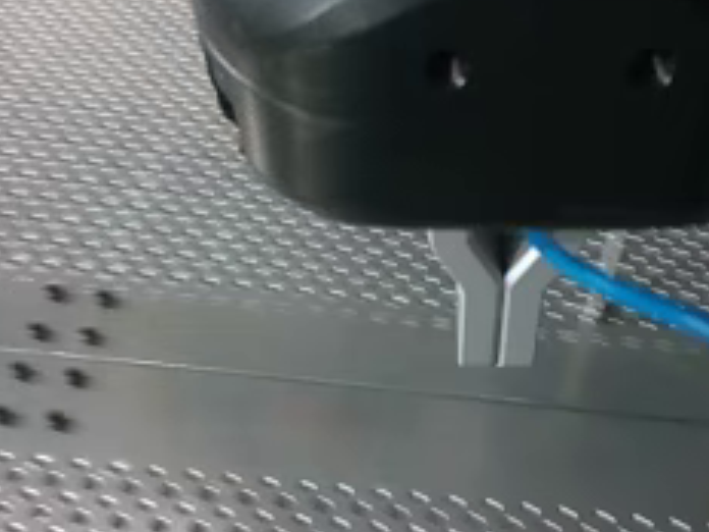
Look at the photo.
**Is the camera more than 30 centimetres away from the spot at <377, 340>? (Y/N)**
Y

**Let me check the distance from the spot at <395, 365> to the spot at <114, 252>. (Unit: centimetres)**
~20.0 centimetres

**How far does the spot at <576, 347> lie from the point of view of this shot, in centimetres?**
~56.8 centimetres

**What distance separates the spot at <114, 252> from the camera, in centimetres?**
~61.3 centimetres

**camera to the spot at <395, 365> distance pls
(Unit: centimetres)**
~55.4 centimetres

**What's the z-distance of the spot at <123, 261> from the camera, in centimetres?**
~60.8 centimetres

